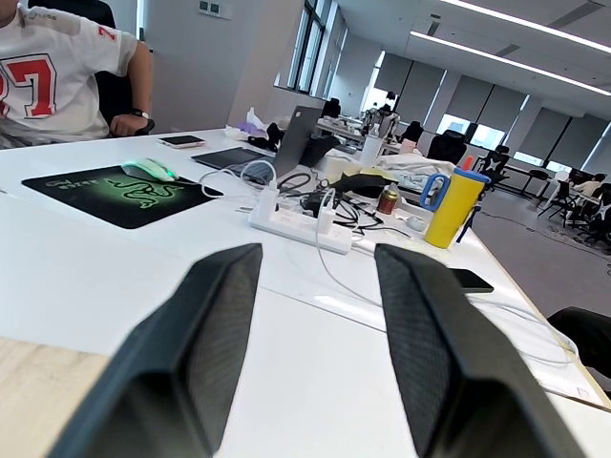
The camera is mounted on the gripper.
**Which of the spot at pixel (195, 158) and the spot at pixel (218, 337) is at the greater distance from the camera?**
spot at pixel (195, 158)

**Depth difference? the spot at pixel (305, 235) vs. the spot at pixel (325, 298). In inches, please. Just the number.**
5.6

**Please tell me whether the spot at pixel (284, 176) or the spot at pixel (283, 298) is farther from the camera.**
spot at pixel (284, 176)

**How far is the spot at pixel (284, 176) from the spot at pixel (372, 435)? In inches, please. Just the number.**
32.9

